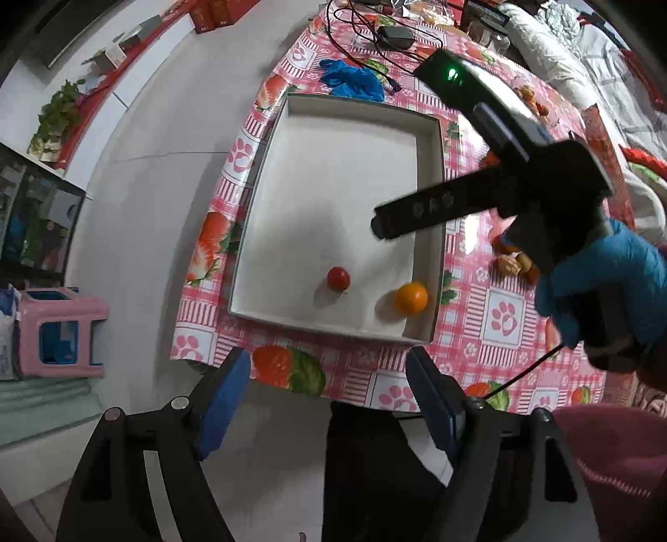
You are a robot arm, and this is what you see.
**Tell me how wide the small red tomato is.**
26 millimetres.

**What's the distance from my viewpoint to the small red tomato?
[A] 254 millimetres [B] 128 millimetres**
A

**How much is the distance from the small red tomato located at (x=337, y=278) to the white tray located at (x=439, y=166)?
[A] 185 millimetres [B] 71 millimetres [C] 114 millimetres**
A

